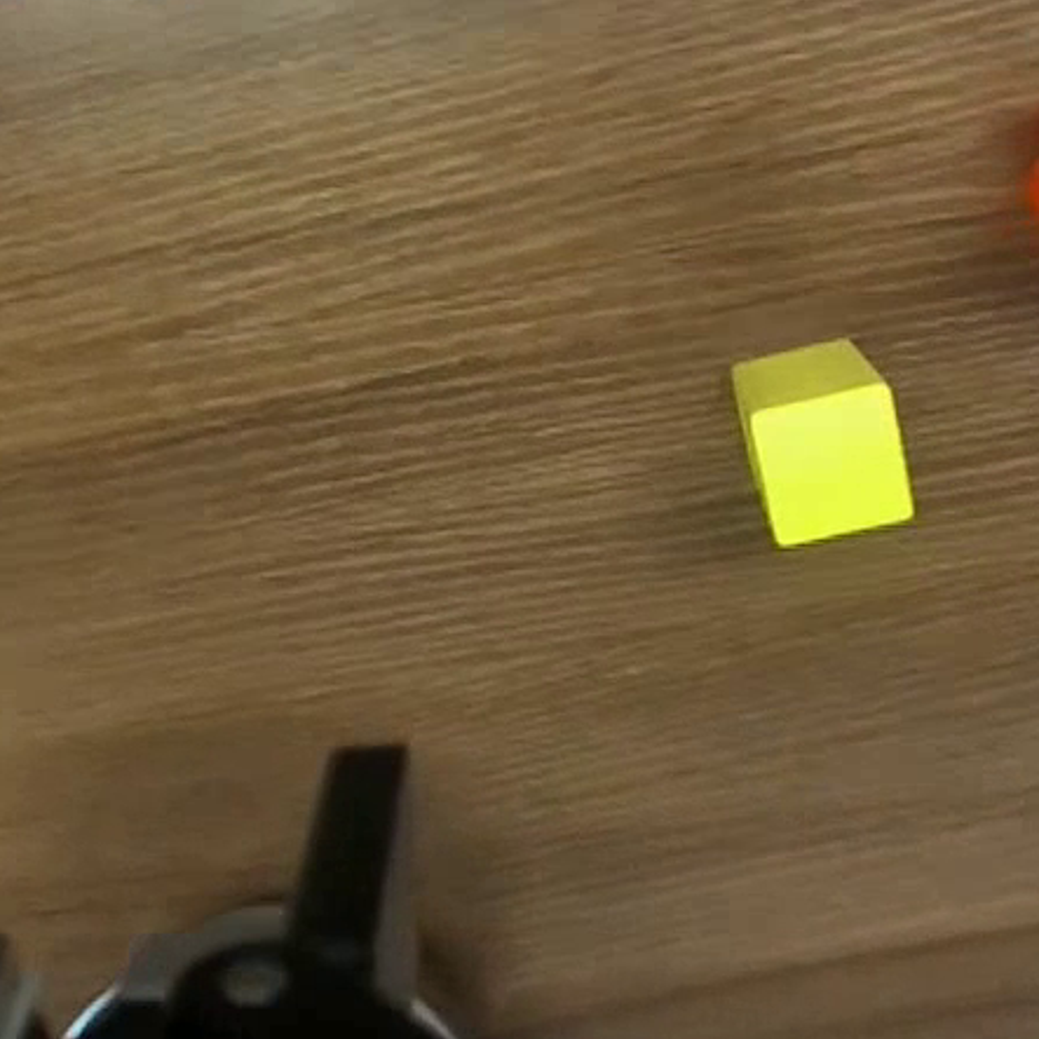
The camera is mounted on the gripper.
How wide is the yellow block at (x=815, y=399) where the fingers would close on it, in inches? roughly 1.4 in
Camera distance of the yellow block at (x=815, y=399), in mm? roughly 386 mm
